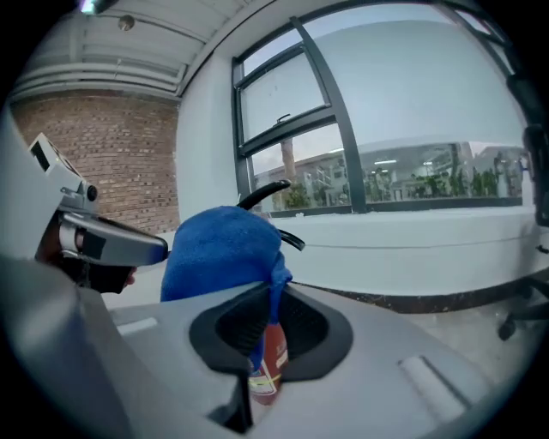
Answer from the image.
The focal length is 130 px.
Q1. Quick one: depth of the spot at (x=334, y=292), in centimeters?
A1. About 49.8 centimeters.

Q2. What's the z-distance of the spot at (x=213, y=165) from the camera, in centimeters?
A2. About 95.2 centimeters.

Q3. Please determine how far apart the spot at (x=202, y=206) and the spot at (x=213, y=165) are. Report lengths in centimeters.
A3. About 40.0 centimeters.

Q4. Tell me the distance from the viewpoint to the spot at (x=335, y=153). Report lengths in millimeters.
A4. About 739 millimeters.

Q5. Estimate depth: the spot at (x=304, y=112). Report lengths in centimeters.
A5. About 73.3 centimeters.

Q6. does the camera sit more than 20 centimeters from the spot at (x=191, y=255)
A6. No.

